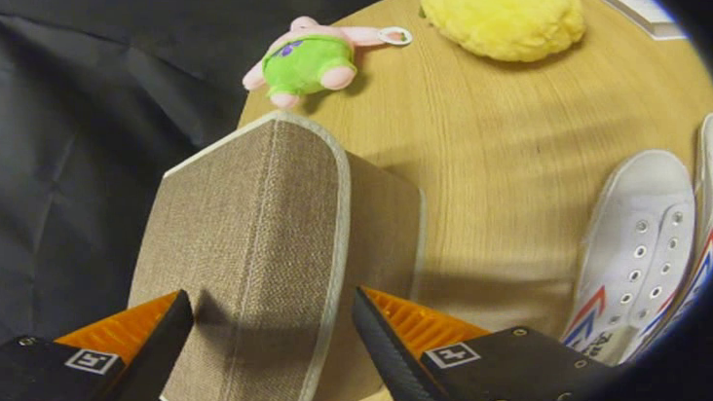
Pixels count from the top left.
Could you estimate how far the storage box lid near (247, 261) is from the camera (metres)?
0.128 metres
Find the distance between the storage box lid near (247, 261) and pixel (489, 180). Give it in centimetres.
22.2 centimetres
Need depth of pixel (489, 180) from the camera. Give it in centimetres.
25.3 centimetres
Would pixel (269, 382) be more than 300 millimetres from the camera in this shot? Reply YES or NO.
NO
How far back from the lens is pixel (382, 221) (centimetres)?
20.8 centimetres
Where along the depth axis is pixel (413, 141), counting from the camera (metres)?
0.314 metres
